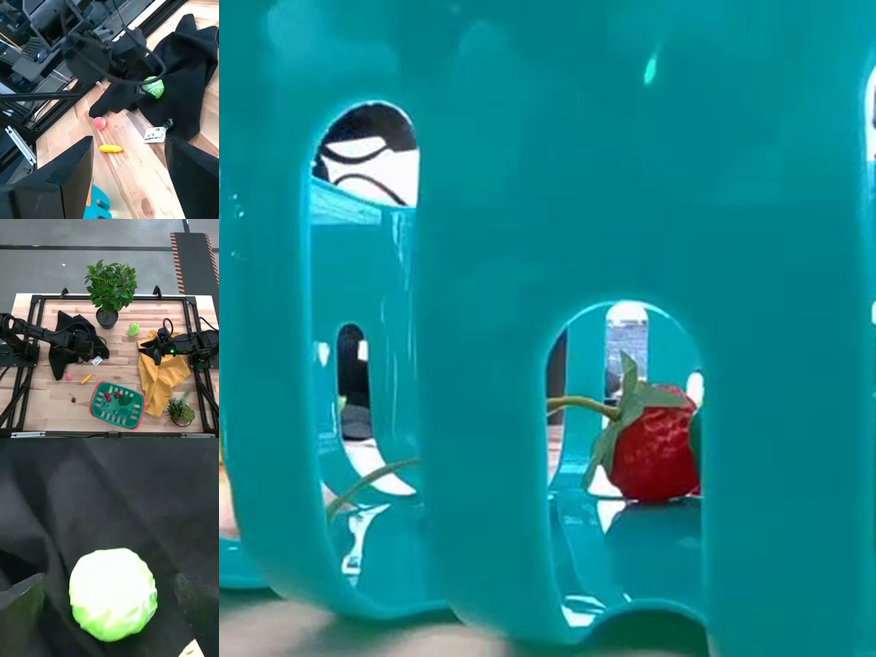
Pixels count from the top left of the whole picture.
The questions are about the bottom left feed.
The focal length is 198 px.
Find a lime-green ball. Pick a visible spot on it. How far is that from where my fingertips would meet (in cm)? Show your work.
Where the fingertips would meet: at (114, 583), depth ≈ 11.0 cm
Lime-green ball: at (113, 593), depth ≈ 9.6 cm
Ahead = object depth - fingertip depth = 9.6 - 11.0 = -1.4 cm
Right of the fingertips ≈ -0.2 cm
Down from the fingertips ≈ 0.3 cm
Straight-line distance = √(ahead² + right² + down²) = √((-1.4)² + (-0.2)² + 0.3²) = 1.4 cm
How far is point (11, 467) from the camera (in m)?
0.12
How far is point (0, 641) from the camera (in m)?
0.06
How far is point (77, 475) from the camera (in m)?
0.13
